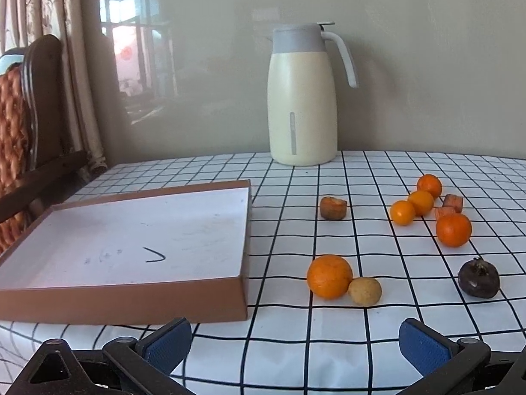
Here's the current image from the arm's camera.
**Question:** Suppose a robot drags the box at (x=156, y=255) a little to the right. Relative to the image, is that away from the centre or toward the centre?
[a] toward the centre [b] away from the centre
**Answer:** [a]

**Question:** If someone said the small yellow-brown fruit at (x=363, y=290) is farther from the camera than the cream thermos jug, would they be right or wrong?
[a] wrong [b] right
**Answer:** [a]

